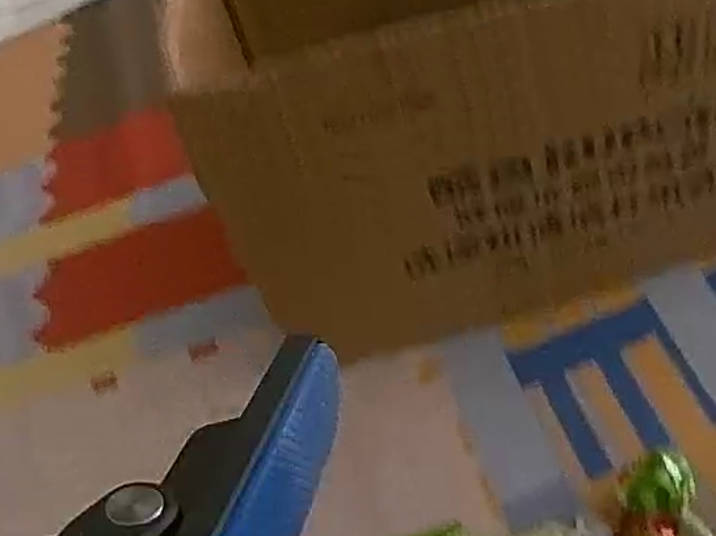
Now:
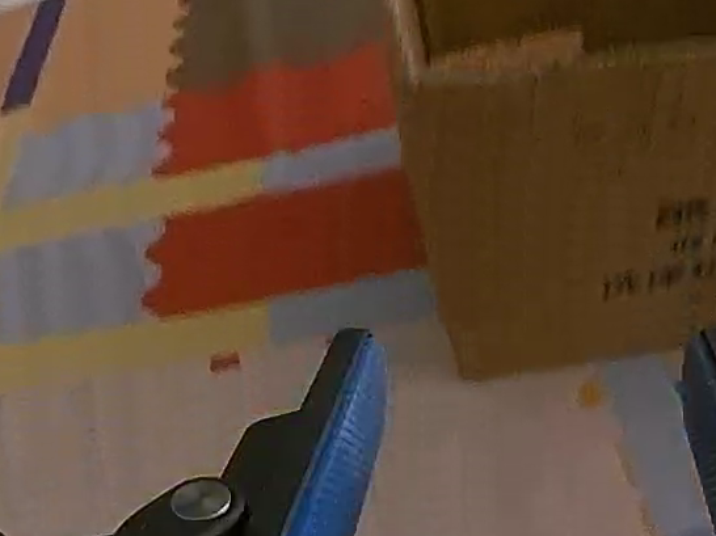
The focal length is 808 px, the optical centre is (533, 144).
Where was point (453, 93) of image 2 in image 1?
[206, 102]
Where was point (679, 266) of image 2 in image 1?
[473, 240]
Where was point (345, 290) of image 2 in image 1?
[203, 304]
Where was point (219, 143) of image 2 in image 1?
[95, 186]
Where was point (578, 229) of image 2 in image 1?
[360, 213]
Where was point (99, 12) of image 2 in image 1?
out of view
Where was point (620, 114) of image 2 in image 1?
[359, 100]
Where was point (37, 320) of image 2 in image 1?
out of view
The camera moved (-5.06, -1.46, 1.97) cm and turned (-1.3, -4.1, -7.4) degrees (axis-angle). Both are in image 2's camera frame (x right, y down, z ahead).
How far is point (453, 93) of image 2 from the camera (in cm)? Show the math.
Match in image 1: (206, 102)
Lens distortion: too large to triangulate
Depth ≈ 18.5 cm
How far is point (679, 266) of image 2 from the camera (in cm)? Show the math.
Match in image 1: (473, 240)
Lens distortion: small
Without the rotation = (473, 240) rotated by (1.3, 4.1, 7.4) degrees = (520, 216)
Disparity in x = 520 - 679 = -159 px
Pixels from centre = 520 - 533 = -13 px
Depth = (focal length × move right - pixels from centre × move ahead) / disparity = (808 × (-5.06) - (-13) × 1.97) / (-159) = (-4088.48 - (-25.61)) / (-159) = -4062.87 / (-159) = 25.6 cm
